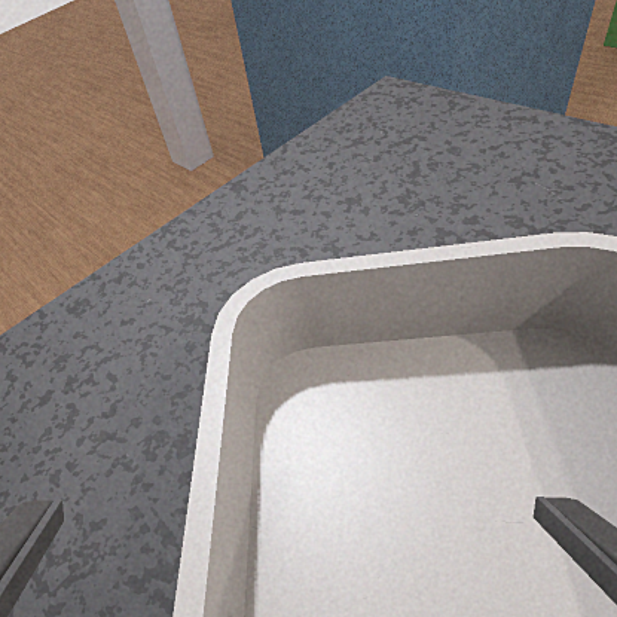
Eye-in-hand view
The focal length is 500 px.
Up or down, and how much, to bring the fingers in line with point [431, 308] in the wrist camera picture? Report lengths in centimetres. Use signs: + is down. -1.5
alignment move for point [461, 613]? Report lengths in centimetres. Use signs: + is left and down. [-5.3, 6.1]
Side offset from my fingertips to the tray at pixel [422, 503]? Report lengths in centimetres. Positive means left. -4.9
